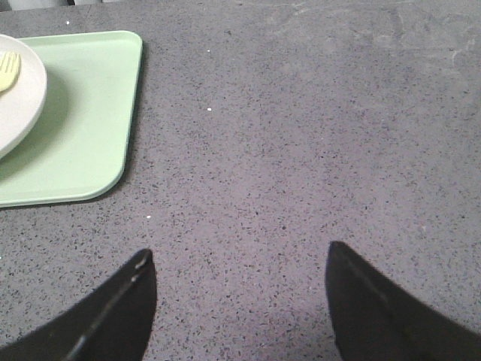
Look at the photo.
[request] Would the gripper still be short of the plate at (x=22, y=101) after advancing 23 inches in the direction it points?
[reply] no
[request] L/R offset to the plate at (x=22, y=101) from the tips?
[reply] left: 9.7 inches
